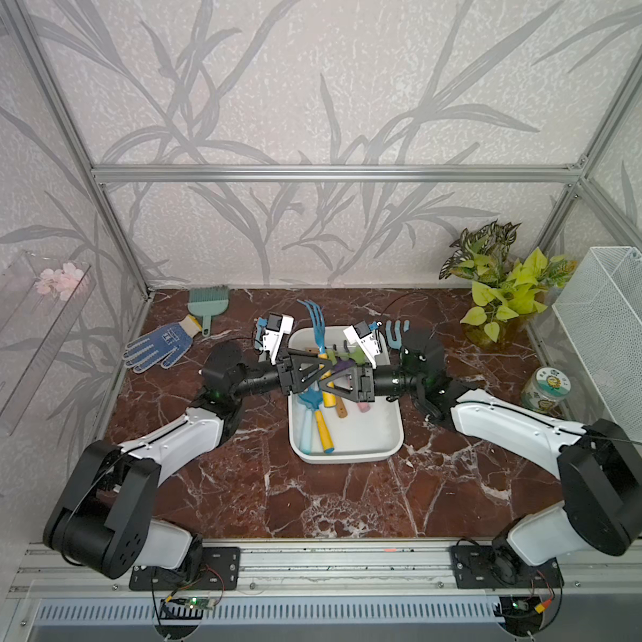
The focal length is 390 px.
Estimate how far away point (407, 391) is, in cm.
70.2
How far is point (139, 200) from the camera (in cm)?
103.5
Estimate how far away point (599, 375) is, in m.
0.793
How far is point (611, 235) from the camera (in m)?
0.852
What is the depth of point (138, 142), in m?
0.920
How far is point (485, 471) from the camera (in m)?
0.875
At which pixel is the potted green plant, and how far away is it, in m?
(508, 289), 0.902 m
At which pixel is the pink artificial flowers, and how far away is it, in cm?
(68, 282), 76.9 cm
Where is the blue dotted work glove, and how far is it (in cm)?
(172, 341), 109.9 cm
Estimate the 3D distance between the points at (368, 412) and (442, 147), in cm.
65.9
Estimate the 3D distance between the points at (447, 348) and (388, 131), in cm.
57.6
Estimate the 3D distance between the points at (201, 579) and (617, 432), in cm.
71.9
